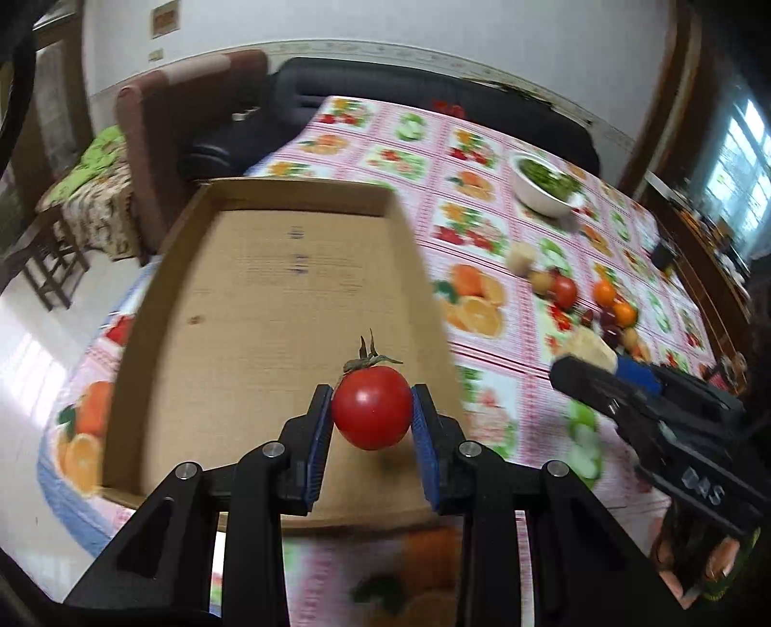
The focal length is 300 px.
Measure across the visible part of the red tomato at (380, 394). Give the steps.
Actual size: about 3.0 cm
Edges: (340, 380), (412, 406)
Size in the image = sqrt((412 - 340)^2 + (406 - 380)^2) = 77 px
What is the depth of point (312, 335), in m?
0.209
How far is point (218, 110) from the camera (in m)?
1.039
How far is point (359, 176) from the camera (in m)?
0.371
